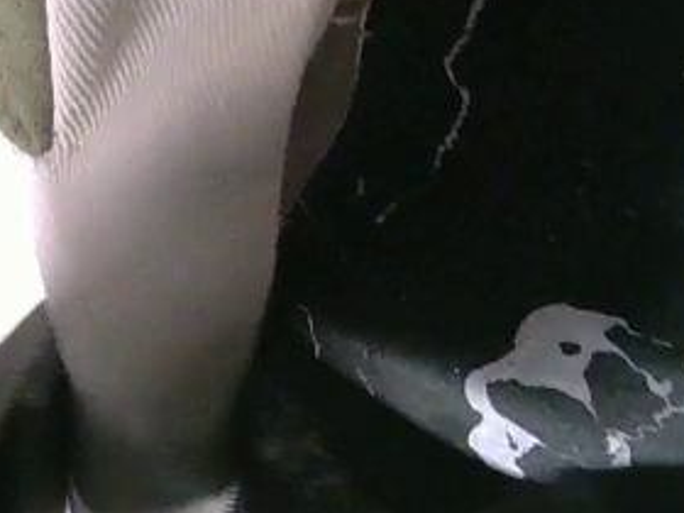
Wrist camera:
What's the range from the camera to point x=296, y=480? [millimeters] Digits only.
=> 76
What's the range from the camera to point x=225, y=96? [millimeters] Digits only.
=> 92
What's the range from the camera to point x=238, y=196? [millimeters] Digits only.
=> 101
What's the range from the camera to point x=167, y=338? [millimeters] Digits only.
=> 109
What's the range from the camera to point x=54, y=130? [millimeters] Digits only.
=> 92
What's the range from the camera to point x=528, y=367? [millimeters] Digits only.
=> 135
